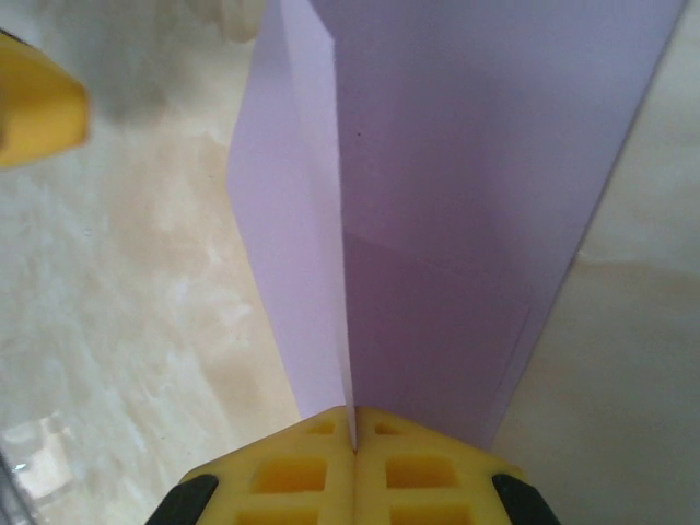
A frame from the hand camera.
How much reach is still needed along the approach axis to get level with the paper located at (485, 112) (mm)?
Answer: 22 millimeters
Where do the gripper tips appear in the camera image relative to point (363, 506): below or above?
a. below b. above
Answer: b.
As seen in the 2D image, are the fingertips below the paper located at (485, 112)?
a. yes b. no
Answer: a.
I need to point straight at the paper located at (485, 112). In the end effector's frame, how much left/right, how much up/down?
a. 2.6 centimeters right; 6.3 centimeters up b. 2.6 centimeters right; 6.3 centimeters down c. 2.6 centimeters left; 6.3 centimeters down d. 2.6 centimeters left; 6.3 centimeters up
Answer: a.
